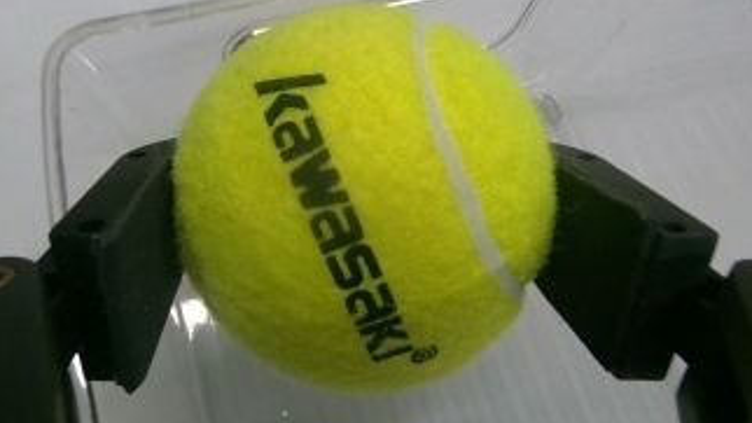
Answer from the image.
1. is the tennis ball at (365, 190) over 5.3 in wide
Nope.
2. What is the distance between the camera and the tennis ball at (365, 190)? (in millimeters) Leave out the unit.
75
